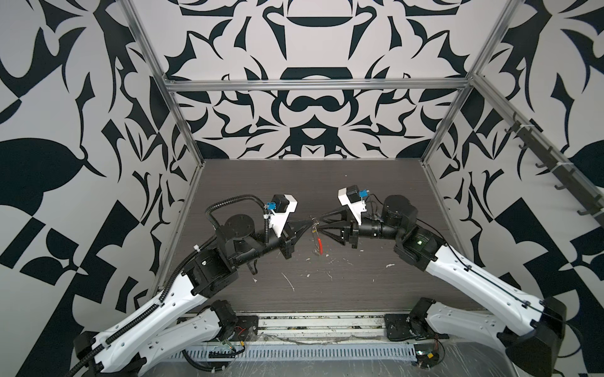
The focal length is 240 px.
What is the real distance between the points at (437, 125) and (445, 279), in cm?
85.5
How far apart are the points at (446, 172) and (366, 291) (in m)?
0.685
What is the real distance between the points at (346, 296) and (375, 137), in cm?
74.9
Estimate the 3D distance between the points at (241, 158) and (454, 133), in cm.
102.2
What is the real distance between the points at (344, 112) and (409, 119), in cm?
30.4
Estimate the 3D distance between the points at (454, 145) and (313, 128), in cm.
63.1
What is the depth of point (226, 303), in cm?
69.2
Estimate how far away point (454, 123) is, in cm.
106.4
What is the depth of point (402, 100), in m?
1.029
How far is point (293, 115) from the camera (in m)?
1.084
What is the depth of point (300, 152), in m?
1.248
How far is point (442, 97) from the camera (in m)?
1.014
